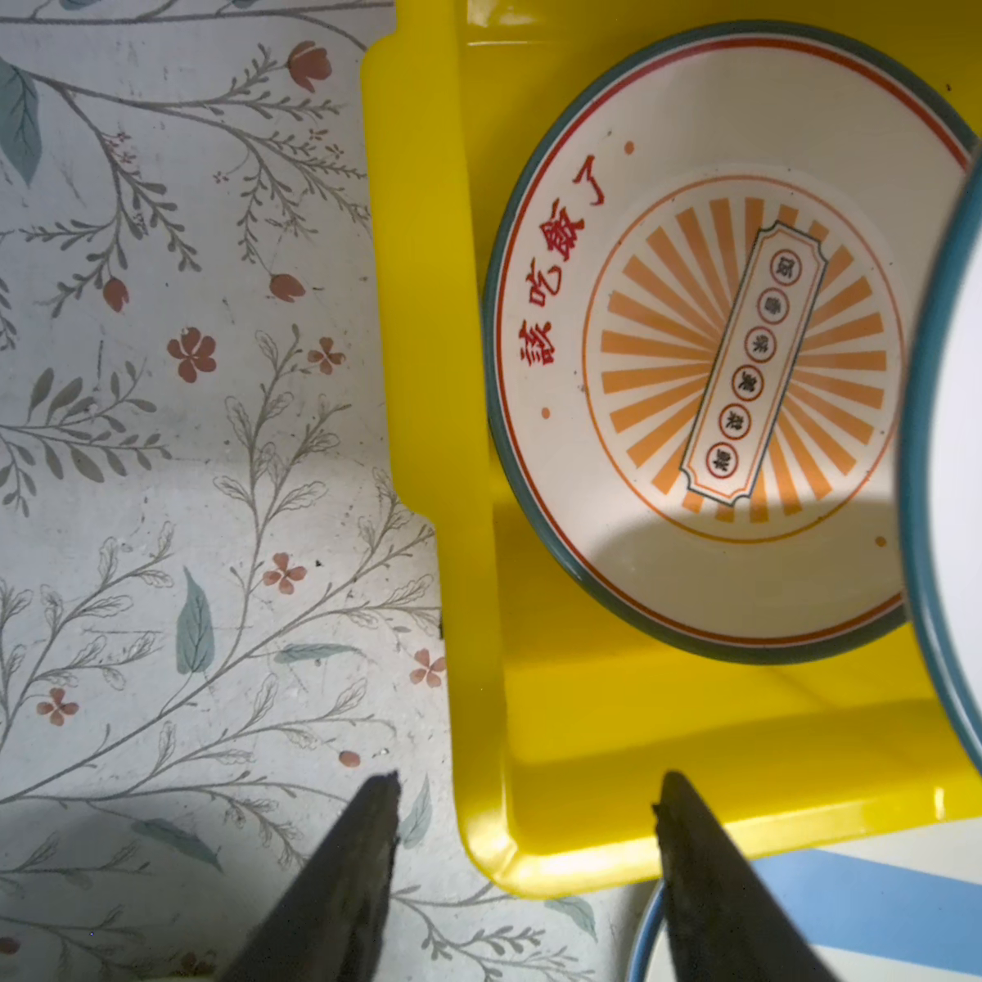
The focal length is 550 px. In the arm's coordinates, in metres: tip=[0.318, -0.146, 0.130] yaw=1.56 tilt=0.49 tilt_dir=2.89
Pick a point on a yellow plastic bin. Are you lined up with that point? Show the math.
Yellow plastic bin: pixel (817, 751)
Going straight down, the gripper lands at: (503, 753)
Offset right in the picture ≈ 0.081 m
Offset up in the picture ≈ -0.011 m
Picture right, in the arm's axes = (cos(yaw), sin(yaw)) = (cos(1.56), sin(1.56)) = (0.011, 1.000)
Picture up, in the arm's axes = (-sin(yaw), cos(yaw)) = (-1.000, 0.011)
Move = offset right * picture right + offset up * picture up = 0.081 * (0.011, 1.000) + (-0.011) * (-1.000, 0.011) = (0.012, 0.081) m
New position = tip + move = (0.318, -0.146) + (0.012, 0.081) = (0.330, -0.065) m
Distance to move = sqrt(0.012^2 + 0.081^2) = 0.082 m
Lined up (within 0.02 m)? 0.082 >= 0.02, so no
